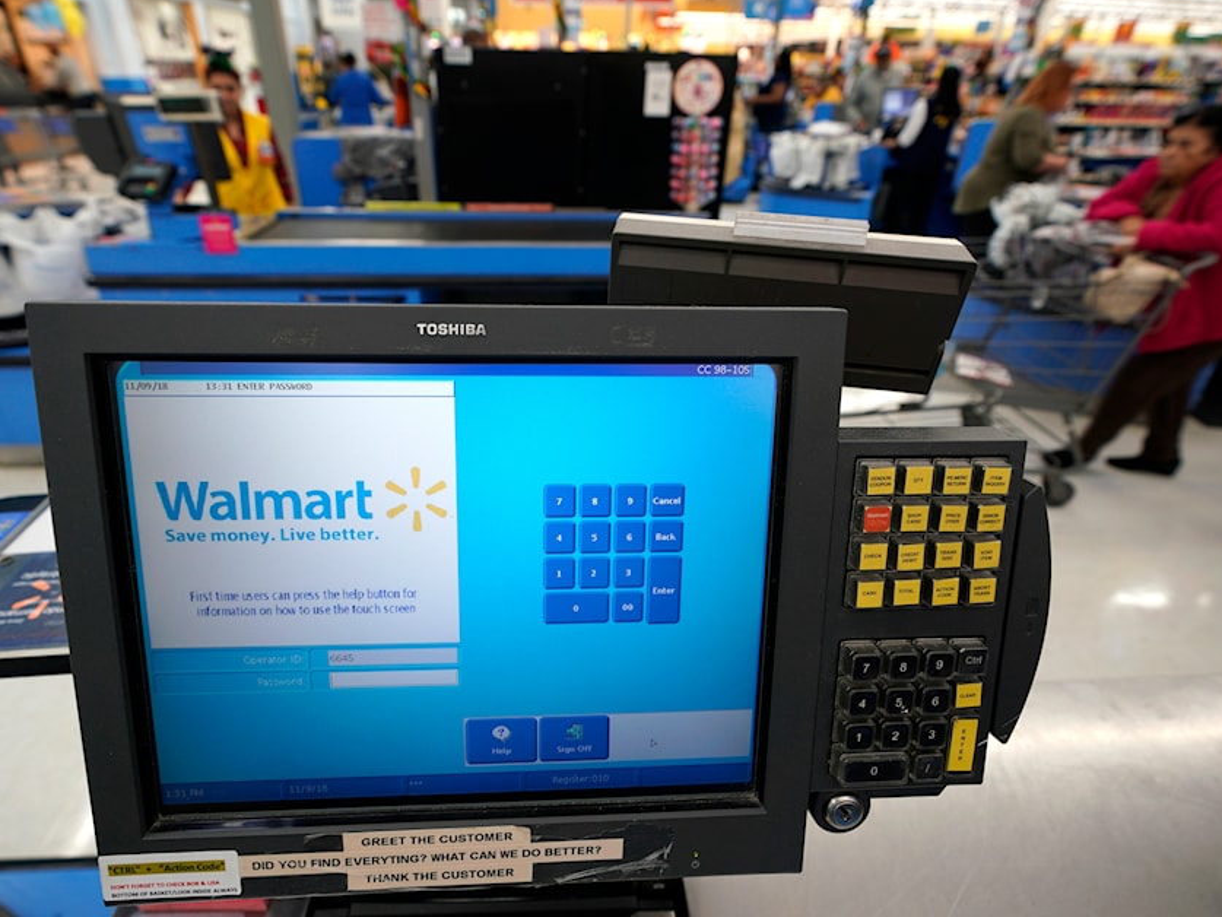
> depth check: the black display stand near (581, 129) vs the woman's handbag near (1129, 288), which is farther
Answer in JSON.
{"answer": "black display stand"}
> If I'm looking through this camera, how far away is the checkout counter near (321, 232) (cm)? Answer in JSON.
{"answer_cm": 278.0}
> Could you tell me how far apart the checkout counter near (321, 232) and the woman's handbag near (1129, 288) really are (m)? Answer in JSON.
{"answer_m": 2.284}
